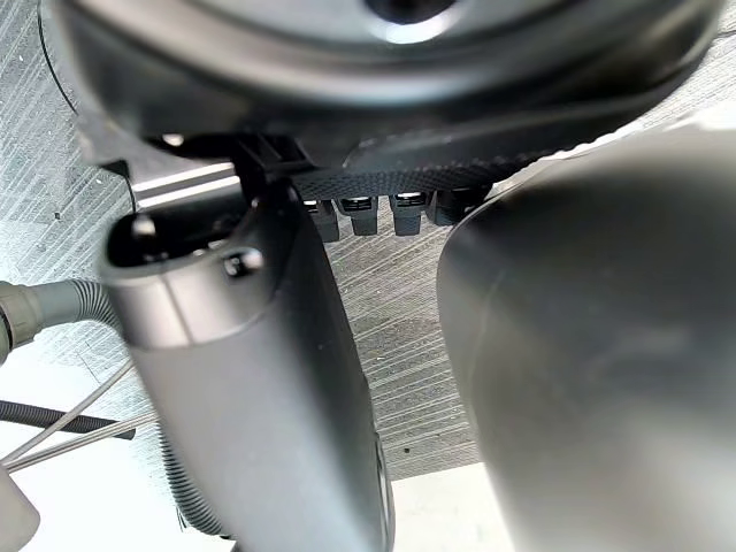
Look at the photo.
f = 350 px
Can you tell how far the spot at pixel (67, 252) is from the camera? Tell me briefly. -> Approximately 0.911 metres.
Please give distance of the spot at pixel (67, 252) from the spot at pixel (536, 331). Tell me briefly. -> They're about 1.193 metres apart.
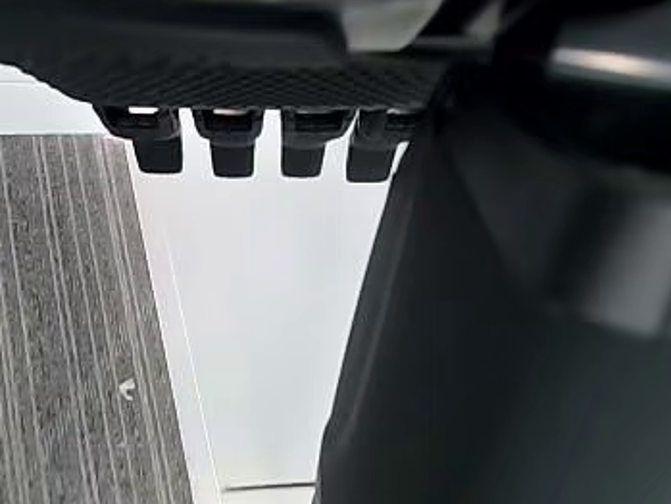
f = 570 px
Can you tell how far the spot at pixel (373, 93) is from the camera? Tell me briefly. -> Approximately 0.066 metres.
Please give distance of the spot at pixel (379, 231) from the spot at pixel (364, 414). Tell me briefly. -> They're about 0.021 metres apart.
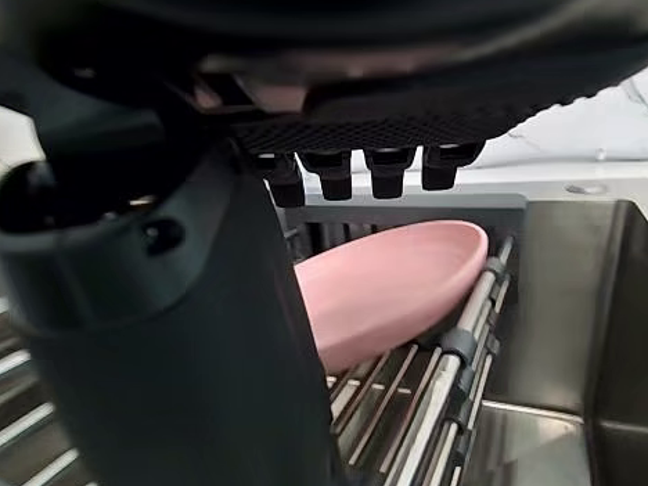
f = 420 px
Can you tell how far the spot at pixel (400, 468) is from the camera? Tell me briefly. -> Approximately 0.122 metres.
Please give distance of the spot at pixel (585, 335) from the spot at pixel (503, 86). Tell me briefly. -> They're about 0.308 metres apart.
